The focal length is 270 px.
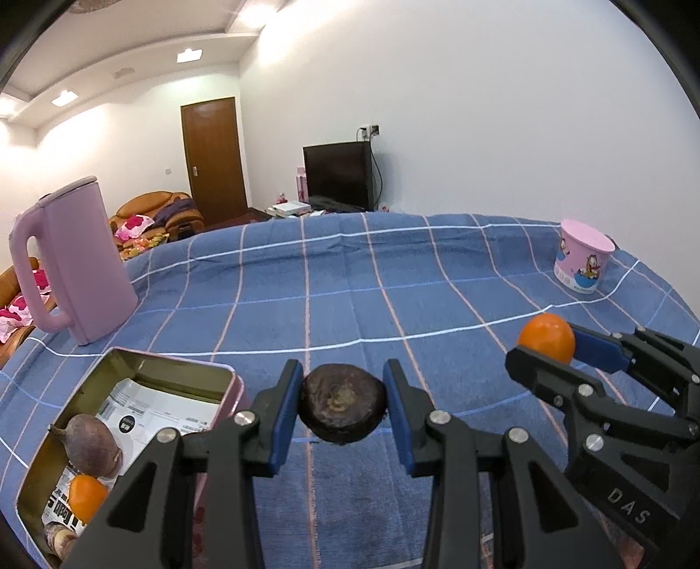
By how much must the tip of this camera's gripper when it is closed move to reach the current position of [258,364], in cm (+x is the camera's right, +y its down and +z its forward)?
(-7.3, 2.2, 8.9)

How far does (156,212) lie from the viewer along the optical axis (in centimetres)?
274.2

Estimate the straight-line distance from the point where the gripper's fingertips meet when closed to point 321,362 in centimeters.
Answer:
9.2

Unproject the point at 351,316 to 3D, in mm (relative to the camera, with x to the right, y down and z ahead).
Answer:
(9, 18, 271)

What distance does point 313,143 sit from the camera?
2.000 metres

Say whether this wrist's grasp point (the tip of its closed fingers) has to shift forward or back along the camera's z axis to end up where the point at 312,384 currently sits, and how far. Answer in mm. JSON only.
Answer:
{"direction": "back", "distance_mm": 26}

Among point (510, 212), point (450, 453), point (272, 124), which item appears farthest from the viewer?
point (272, 124)

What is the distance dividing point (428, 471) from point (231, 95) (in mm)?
4690

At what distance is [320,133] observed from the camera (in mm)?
1871

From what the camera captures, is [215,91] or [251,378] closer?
[251,378]

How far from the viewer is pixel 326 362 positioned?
0.219m

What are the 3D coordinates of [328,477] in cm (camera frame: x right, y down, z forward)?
(-0.8, 10.6, 13.4)

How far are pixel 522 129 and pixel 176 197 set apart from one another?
3791mm

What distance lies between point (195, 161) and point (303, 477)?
4324 mm

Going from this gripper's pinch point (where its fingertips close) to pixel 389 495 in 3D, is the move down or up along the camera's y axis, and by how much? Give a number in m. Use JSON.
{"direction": "down", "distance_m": 0.076}

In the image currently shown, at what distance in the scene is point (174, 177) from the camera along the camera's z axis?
3.071 metres

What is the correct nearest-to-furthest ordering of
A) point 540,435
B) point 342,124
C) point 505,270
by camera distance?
point 540,435
point 505,270
point 342,124

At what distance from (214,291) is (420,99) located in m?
1.379

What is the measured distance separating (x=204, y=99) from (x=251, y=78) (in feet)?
2.962

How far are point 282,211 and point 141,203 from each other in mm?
2378

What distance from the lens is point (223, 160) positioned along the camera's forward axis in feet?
11.305

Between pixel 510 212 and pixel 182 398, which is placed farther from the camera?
pixel 510 212

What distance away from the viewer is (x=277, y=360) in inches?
8.79

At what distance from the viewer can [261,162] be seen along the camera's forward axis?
10.249ft

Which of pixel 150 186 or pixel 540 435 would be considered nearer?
pixel 540 435

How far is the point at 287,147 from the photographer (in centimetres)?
240.9

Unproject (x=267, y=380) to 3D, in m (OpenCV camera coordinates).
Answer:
(-0.061, 0.066, 0.204)
